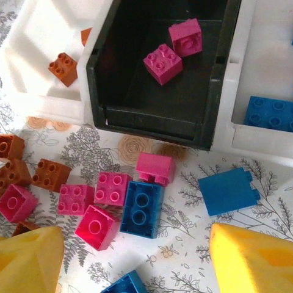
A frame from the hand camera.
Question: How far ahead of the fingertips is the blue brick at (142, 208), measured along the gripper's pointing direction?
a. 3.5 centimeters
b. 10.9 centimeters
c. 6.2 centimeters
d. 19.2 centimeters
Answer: b. 10.9 centimeters

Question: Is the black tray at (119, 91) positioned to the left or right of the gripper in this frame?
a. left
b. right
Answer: a. left

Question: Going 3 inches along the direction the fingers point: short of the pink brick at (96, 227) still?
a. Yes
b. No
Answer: a. Yes

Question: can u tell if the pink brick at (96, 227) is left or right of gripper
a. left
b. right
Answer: a. left

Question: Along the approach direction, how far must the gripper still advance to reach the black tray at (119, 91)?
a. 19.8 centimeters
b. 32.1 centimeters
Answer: a. 19.8 centimeters

